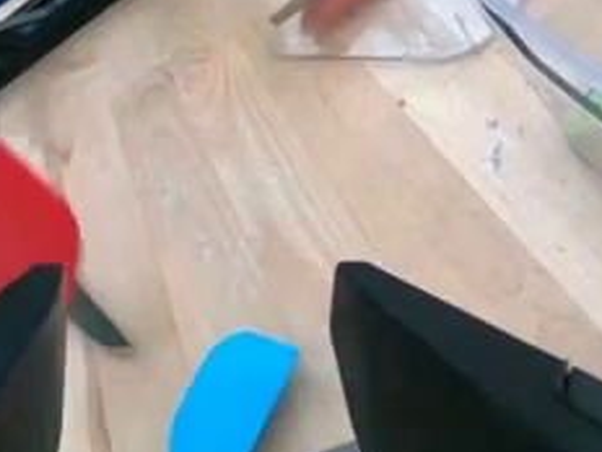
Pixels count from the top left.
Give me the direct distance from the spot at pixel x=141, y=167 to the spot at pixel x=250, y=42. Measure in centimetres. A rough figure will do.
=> 10
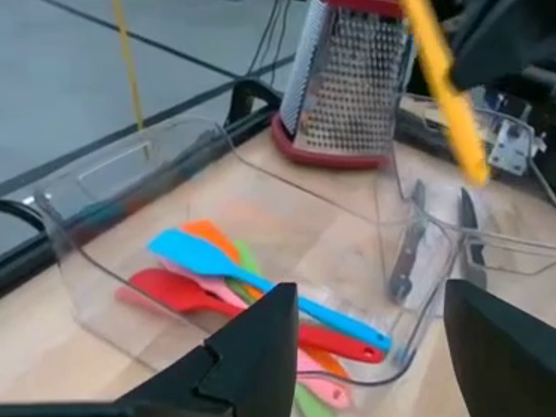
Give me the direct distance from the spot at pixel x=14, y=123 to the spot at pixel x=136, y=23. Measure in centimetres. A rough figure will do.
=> 159
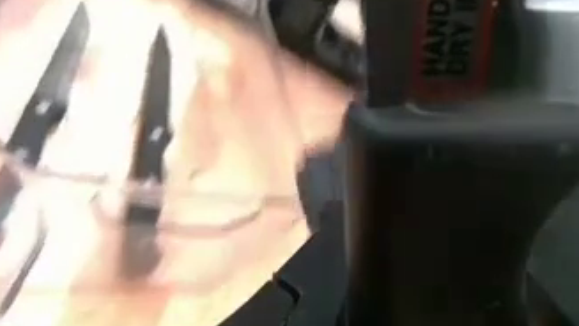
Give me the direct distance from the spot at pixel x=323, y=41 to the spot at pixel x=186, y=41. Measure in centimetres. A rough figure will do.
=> 13
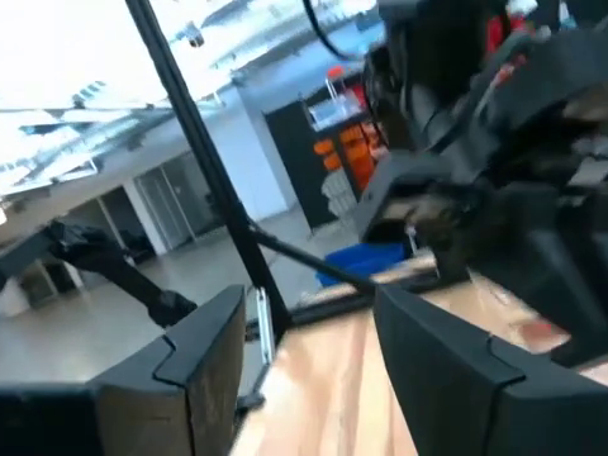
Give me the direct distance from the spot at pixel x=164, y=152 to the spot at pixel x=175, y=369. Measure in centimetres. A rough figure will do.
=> 573
